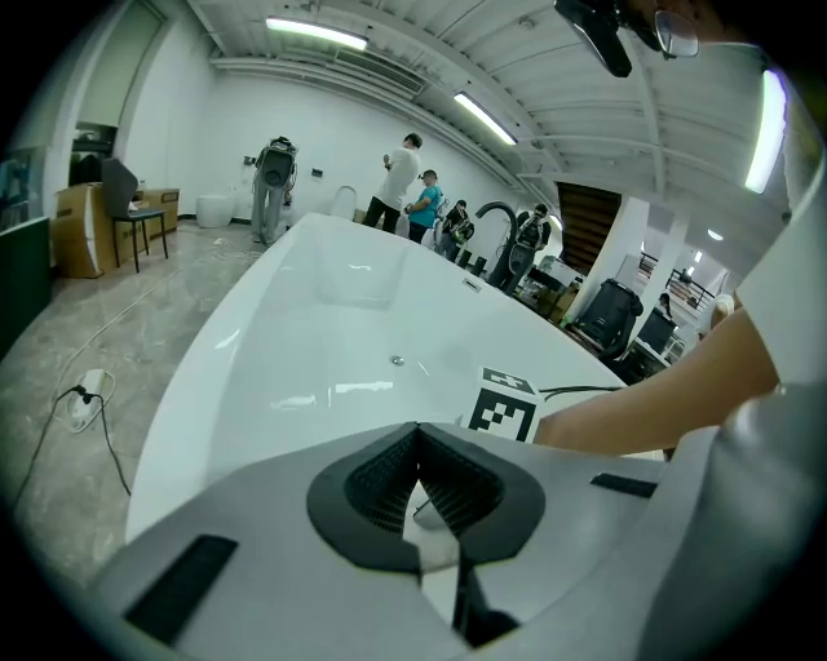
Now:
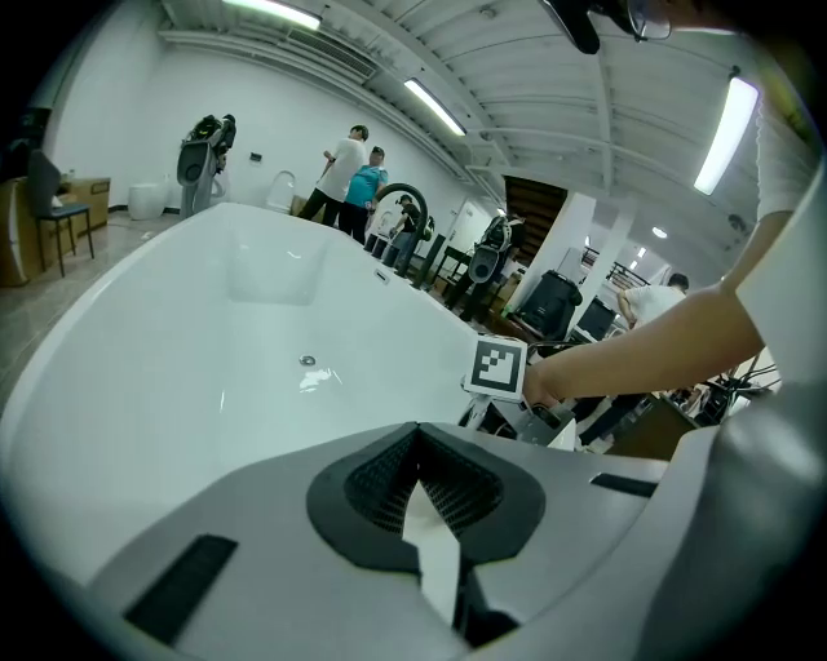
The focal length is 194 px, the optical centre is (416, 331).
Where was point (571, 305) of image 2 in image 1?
[632, 315]
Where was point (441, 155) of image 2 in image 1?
[492, 164]
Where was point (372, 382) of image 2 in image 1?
[462, 382]
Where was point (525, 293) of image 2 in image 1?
[584, 303]
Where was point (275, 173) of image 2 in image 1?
[337, 188]
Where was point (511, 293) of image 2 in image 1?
[569, 303]
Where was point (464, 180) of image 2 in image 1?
[516, 188]
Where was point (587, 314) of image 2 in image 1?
[647, 325]
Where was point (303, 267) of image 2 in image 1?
[383, 275]
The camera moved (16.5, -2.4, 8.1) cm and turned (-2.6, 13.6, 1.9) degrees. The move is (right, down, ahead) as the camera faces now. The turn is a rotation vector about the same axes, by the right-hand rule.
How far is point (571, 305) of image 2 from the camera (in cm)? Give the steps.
Same point in image 1: (632, 315)
Lens distortion: too large to triangulate
Estimated depth ~ 182.0 cm
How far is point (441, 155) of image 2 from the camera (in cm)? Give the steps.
Same point in image 1: (492, 164)
Lens distortion: too large to triangulate
Estimated depth ~ 298.2 cm
